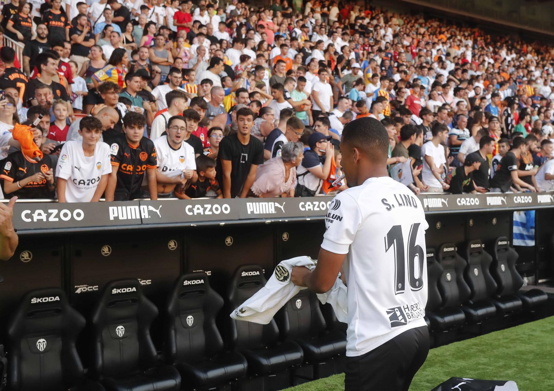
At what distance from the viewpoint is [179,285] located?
15.4ft

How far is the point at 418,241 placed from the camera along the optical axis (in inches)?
96.3

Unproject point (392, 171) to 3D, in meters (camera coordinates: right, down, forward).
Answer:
(1.68, -0.35, 8.00)

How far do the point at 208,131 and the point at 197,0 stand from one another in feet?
34.2

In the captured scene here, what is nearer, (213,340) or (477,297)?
(213,340)

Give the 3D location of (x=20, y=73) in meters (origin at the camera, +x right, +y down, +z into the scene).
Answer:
(-3.42, -1.63, 7.35)

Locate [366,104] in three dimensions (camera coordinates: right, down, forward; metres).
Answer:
(1.57, -1.60, 9.73)

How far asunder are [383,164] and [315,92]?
8717 millimetres

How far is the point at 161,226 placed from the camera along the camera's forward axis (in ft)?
13.6

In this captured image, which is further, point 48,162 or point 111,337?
point 48,162

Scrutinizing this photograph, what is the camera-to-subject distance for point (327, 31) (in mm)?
17391

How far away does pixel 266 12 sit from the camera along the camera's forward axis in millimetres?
14781

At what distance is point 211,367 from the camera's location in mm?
4465

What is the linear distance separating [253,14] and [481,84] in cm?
744

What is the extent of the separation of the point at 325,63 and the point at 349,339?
11.6 m

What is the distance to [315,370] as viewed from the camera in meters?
5.22

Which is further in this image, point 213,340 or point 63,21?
point 63,21

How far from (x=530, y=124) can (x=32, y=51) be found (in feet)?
44.0

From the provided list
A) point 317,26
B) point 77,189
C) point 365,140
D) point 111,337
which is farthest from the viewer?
point 317,26

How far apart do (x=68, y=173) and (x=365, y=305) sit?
3546 mm

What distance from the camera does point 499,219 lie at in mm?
8117

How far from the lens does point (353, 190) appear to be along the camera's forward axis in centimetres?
232

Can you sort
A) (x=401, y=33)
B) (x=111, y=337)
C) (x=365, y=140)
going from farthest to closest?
1. (x=401, y=33)
2. (x=111, y=337)
3. (x=365, y=140)
